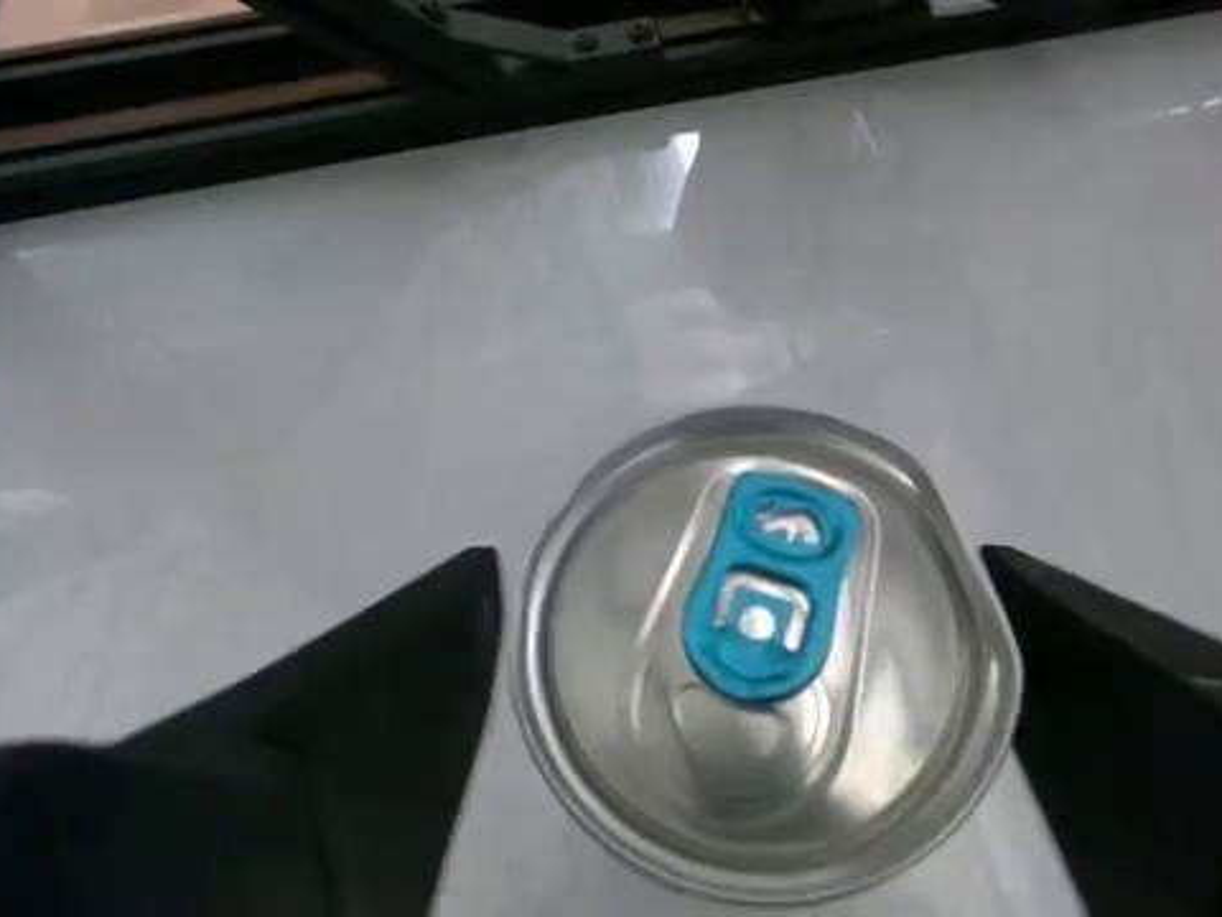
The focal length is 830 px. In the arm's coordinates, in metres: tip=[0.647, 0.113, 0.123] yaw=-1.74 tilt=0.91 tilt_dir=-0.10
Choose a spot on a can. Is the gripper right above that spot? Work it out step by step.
Can: at (770, 663)
Spot straight below the gripper: (741, 600)
Error right in the picture ≈ 0.002 m
Error up in the picture ≈ -0.014 m
Picture right, in the arm's axes = (cos(yaw), sin(yaw)) = (cos(-1.74), sin(-1.74)) = (-0.168, -0.986)
Picture up, in the arm's axes = (-sin(yaw), cos(yaw)) = (0.986, -0.168)
Move = error right × picture right + error up × picture up = 0.002 × (-0.168, -0.986) + (-0.014) × (0.986, -0.168) = (-0.014, 0.000) m
Target = tip + move = (0.647, 0.113) + (-0.014, 0.000) = (0.633, 0.113) m
Distance to move = √((-0.014)² + 0.000²) = 0.014 m
Lined up (within 0.02 m)? 0.014 < 0.02, so yes
